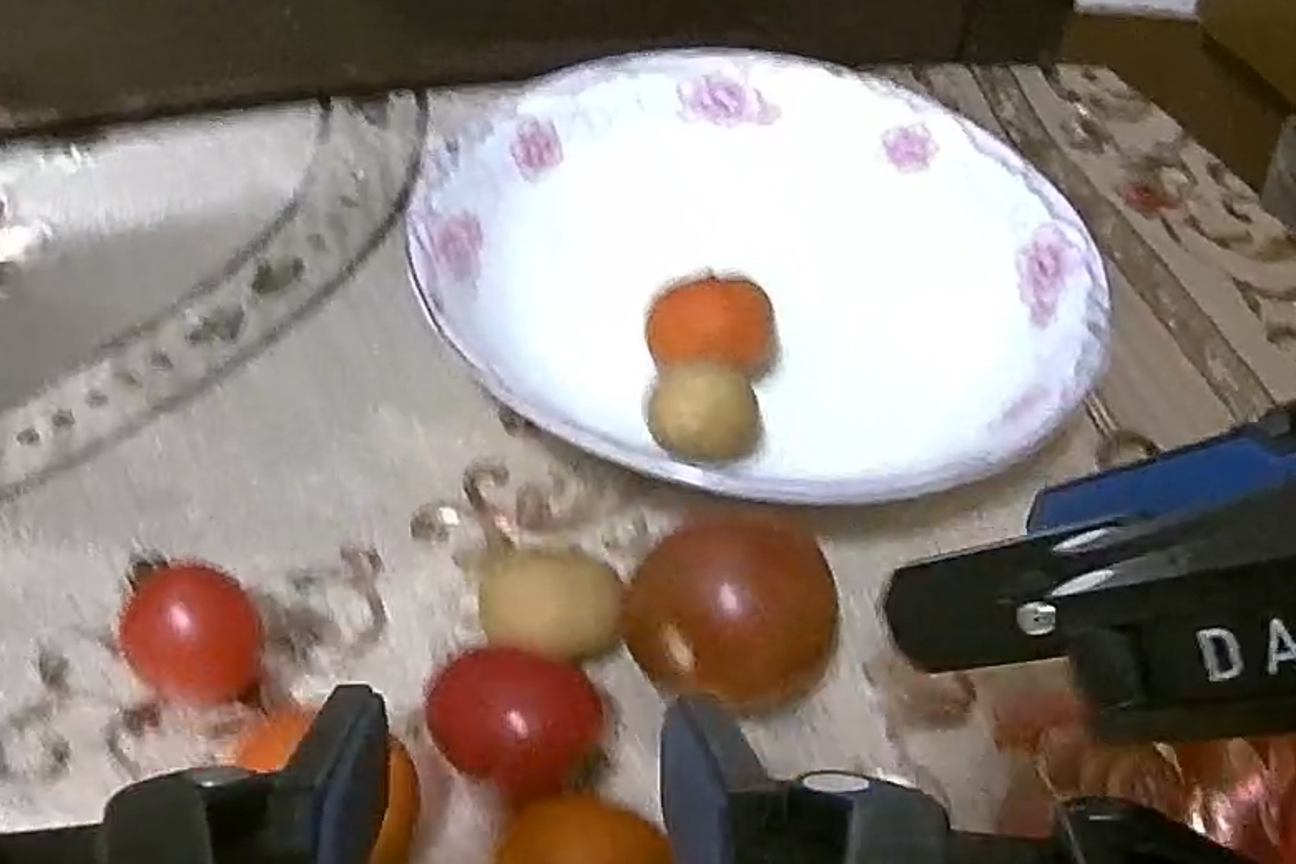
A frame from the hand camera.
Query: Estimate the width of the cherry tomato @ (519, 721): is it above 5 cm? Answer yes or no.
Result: no
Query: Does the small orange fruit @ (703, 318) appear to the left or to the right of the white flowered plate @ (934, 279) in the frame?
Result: left
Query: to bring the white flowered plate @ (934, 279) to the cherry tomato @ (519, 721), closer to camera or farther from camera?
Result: closer
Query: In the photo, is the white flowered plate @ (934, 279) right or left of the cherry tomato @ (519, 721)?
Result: right
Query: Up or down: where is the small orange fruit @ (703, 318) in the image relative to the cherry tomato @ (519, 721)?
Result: up
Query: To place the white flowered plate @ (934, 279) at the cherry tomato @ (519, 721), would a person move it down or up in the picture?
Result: down
